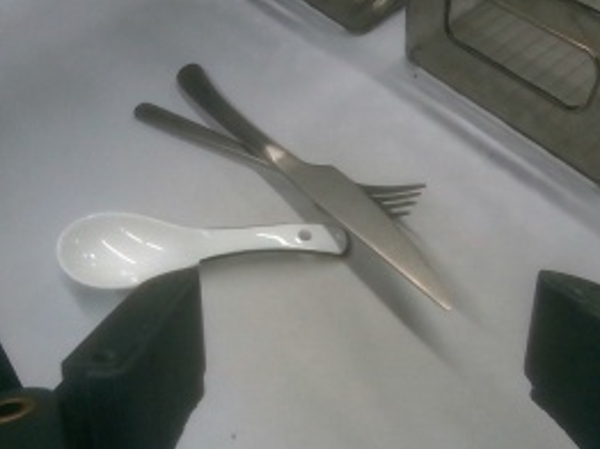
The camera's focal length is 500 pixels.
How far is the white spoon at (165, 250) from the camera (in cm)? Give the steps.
Actual size ~ 13.3 cm
Endpoints: (58, 250), (344, 250)
Apparent size = 344 - 58 = 286 px
Distance = focal length * actual size / apparent size = 500 * 13.3 / 286 = 23.3 cm
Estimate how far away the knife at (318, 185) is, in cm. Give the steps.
Actual size ~ 1.9 cm
Endpoints: (309, 196), (333, 167)
Apparent size = sqrt((333 - 309)**2 + (196 - 167)**2) = 38 px
Distance = focal length * actual size / apparent size = 500 * 1.9 / 38 = 25.0 cm
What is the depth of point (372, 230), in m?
0.22
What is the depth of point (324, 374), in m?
0.21
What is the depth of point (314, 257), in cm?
23.7
